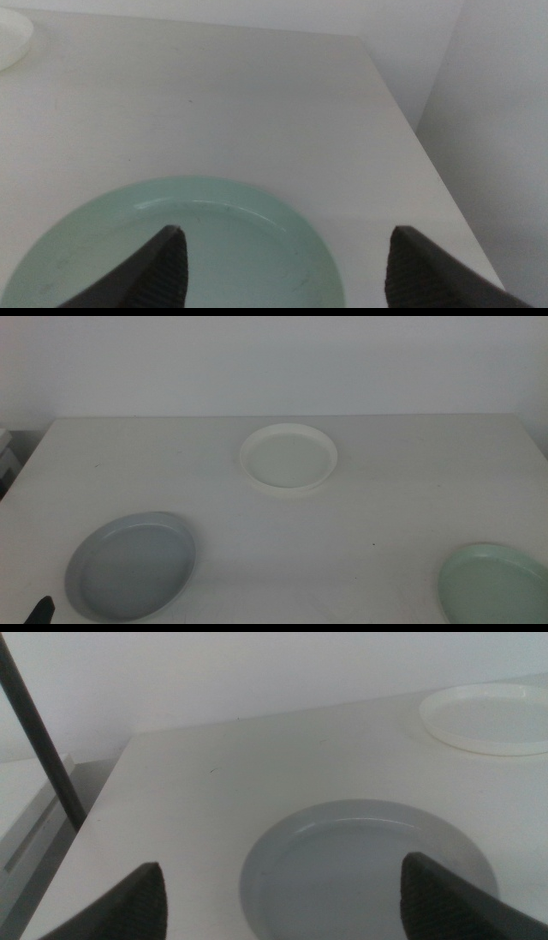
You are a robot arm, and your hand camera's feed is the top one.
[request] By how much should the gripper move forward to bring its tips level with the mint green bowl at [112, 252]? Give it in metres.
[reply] 0.12 m
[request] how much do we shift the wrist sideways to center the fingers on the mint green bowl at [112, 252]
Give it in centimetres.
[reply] Left by 10 cm
